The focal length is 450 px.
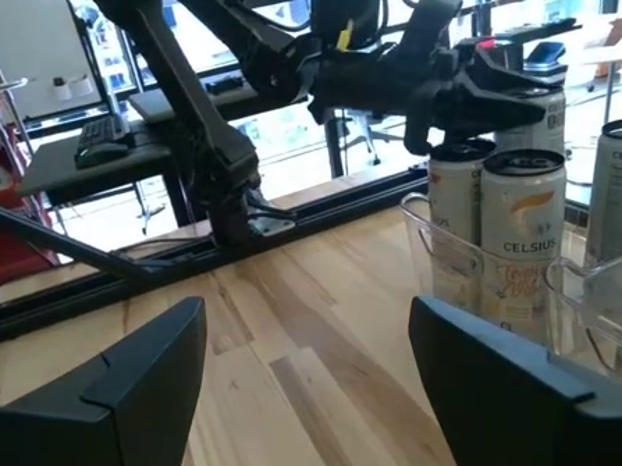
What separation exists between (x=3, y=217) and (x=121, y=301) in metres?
0.173

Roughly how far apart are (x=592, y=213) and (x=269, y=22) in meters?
0.354

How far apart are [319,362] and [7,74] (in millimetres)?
2790

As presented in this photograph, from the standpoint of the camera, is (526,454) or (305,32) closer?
(526,454)

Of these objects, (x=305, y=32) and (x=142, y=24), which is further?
(x=142, y=24)

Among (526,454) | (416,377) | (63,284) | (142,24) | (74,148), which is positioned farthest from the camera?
(74,148)

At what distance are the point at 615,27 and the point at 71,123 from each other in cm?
407.4

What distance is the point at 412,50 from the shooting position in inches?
15.87

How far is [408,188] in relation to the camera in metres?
0.716

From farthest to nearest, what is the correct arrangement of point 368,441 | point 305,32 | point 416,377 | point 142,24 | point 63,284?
point 63,284 > point 142,24 > point 305,32 > point 416,377 > point 368,441

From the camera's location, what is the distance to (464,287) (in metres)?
0.406

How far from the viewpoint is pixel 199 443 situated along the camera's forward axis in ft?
1.158

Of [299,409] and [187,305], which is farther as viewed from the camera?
[299,409]

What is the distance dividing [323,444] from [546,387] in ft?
1.005

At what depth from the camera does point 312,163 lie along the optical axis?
3.393 meters

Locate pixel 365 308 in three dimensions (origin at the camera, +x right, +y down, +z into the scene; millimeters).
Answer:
(56, 80, 485)

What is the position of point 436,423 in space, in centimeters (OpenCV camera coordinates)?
(9.3, 14.2, 34.2)

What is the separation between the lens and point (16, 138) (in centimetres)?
213.2

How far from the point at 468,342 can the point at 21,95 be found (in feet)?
9.918

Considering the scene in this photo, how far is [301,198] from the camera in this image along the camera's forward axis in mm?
787

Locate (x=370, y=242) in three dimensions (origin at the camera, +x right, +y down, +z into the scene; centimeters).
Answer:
(7.8, 1.3, 61.1)

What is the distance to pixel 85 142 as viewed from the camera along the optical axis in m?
1.149

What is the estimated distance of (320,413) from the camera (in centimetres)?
36.4
